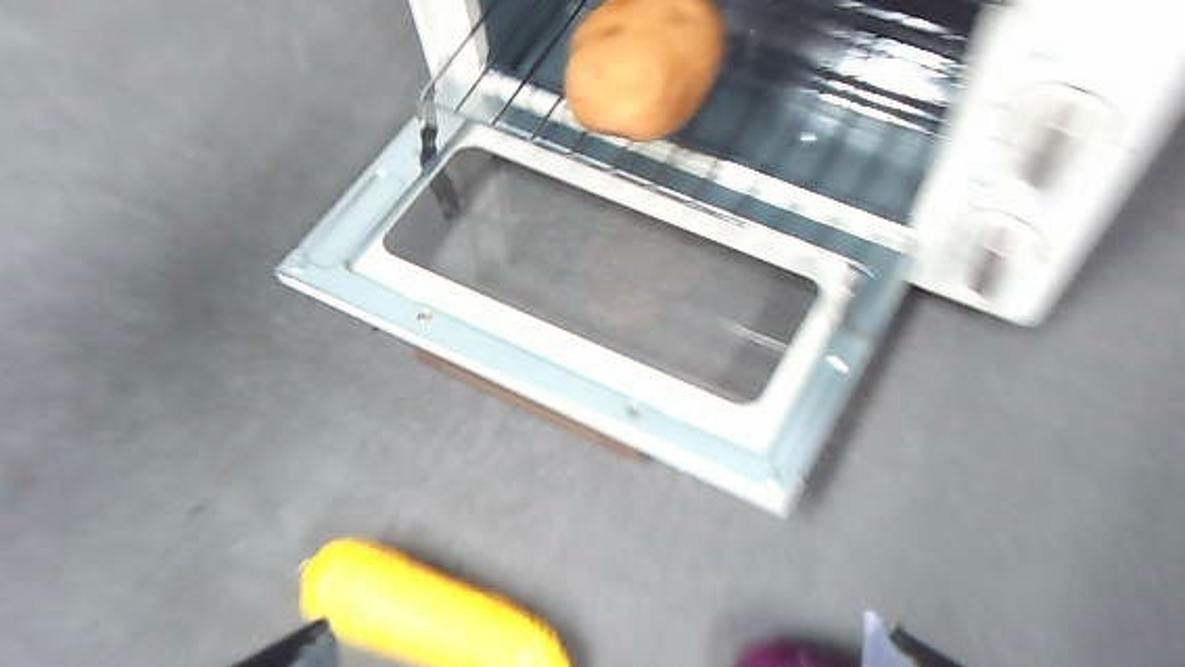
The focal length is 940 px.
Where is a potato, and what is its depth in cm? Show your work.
Location: (648, 51)
Edge pixels: (570, 43), (719, 66)
Apparent span = sqrt((719 - 570)^2 + (66 - 43)^2) = 151 px
True span ≈ 7.0 cm
Distance from the camera = focal length * true span / apparent span = 940 * 7.0 / 151 = 43.6 cm
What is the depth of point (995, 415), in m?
0.488
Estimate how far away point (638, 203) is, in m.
0.510
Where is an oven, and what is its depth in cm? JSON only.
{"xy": [667, 245], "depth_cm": 54.2}
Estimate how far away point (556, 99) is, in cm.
51.6
